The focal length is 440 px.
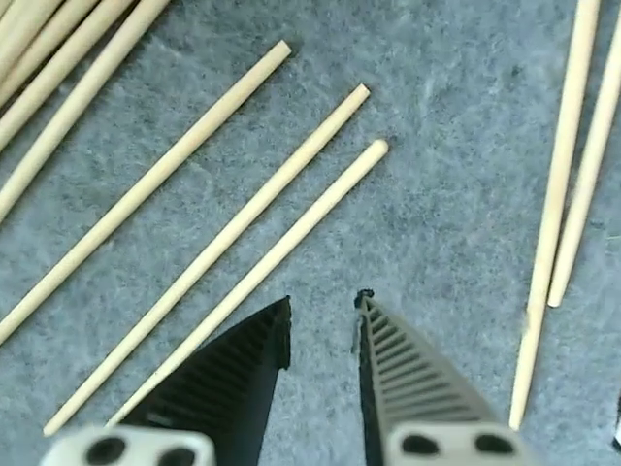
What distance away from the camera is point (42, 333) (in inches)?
7.17

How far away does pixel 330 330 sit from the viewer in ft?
0.576

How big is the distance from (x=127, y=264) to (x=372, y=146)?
10.1cm

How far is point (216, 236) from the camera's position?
15.8 centimetres

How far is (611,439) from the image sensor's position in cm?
19.2

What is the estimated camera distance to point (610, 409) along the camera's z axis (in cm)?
18.4

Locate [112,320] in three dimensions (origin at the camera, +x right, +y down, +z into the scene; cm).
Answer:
(-8.0, 3.6, 17.8)

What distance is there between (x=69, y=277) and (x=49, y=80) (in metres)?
0.074

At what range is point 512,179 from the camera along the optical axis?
0.481 feet

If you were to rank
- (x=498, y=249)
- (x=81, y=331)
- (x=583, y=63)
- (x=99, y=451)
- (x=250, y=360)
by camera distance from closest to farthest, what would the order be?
(x=99, y=451) < (x=250, y=360) < (x=583, y=63) < (x=498, y=249) < (x=81, y=331)

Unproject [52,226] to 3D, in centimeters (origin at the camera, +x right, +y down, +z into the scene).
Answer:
(-9.5, -0.2, 16.2)

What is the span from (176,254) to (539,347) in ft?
0.476

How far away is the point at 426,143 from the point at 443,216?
0.088 feet

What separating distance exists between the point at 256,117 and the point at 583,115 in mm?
103

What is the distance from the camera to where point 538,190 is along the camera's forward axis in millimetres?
148

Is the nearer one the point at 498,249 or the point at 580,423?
the point at 498,249

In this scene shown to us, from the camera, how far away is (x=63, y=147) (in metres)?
0.150

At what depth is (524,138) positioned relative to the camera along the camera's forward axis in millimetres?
141

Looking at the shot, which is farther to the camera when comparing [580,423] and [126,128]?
[580,423]

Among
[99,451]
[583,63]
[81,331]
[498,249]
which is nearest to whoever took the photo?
[99,451]

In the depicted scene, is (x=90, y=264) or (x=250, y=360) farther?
(x=90, y=264)

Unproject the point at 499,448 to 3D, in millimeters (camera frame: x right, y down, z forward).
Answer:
(31, 36, 73)

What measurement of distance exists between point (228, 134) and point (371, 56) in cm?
5.2
